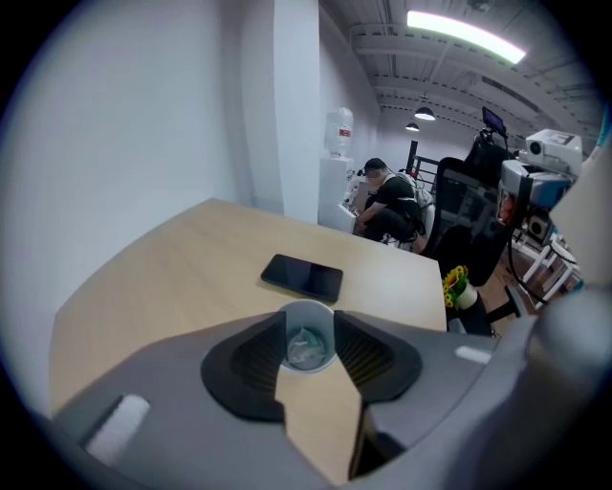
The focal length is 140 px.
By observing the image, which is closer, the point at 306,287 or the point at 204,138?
the point at 306,287

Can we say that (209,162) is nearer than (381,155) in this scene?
Yes

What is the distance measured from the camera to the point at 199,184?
2.048ft

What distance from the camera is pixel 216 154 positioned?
64.0cm

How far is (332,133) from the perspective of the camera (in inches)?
45.62

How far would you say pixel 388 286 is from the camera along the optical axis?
277 mm

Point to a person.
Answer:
[388, 207]

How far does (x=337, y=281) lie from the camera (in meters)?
0.280

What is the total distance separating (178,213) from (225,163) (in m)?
0.384

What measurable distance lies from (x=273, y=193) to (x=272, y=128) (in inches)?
15.49

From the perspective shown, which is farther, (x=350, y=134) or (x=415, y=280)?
(x=350, y=134)

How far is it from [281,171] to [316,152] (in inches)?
17.80

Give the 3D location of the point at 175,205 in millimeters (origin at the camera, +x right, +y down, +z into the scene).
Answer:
(-651, -193, 548)

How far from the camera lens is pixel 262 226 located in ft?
1.513

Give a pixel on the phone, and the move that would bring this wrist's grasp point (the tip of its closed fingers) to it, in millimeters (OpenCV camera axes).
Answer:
[302,277], offset (-19, 13, 179)

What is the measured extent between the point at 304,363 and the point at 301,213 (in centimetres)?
109.3

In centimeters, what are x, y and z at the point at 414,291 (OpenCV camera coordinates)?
(22.9, 10.1, 26.2)

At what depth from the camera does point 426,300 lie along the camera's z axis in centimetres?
24.3

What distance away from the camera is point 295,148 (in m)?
0.836

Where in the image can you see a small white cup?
(309, 309)
